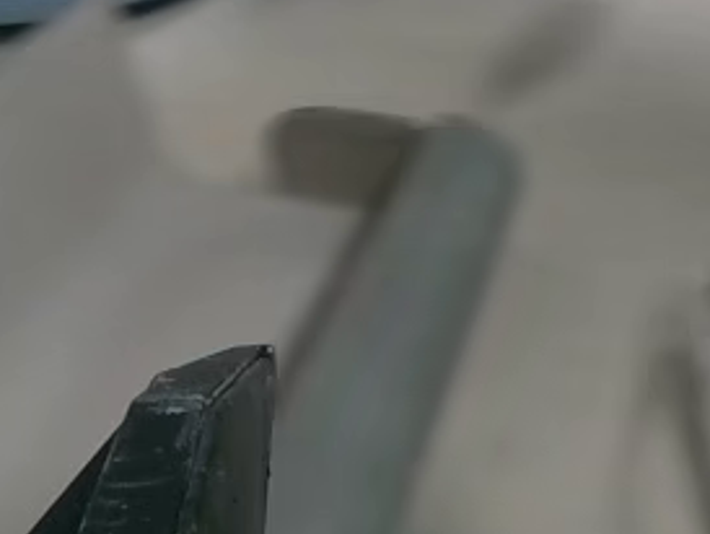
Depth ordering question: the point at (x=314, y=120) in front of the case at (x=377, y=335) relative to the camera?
No.

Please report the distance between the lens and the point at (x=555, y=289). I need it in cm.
21.4cm.

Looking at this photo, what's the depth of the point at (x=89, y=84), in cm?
20.3cm.

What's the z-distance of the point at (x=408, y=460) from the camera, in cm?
15.2cm.

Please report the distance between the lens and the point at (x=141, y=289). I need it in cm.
21.5cm.

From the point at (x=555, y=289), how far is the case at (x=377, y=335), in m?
0.067m.

